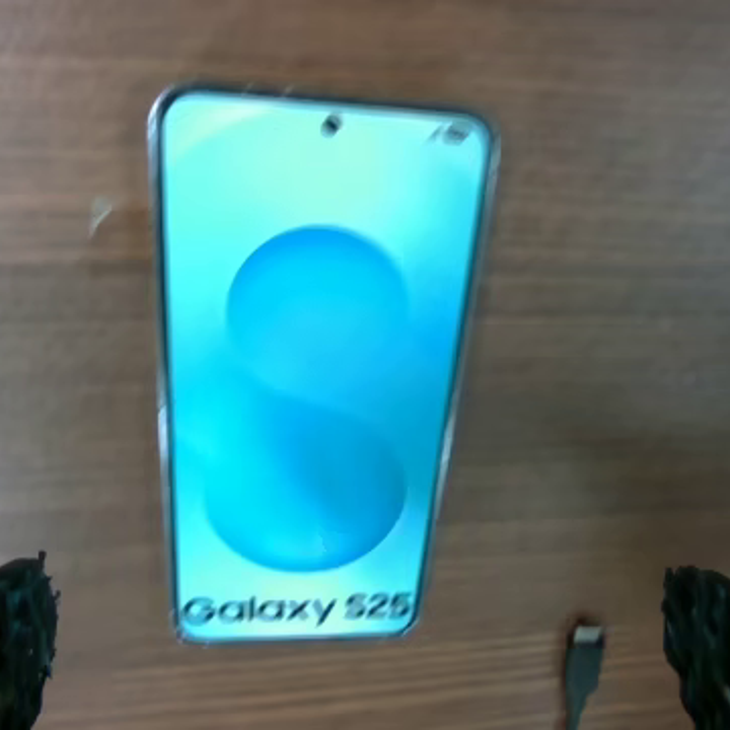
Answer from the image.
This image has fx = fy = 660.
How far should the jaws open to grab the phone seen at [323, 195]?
7.2 cm

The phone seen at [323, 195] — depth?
14.2 cm

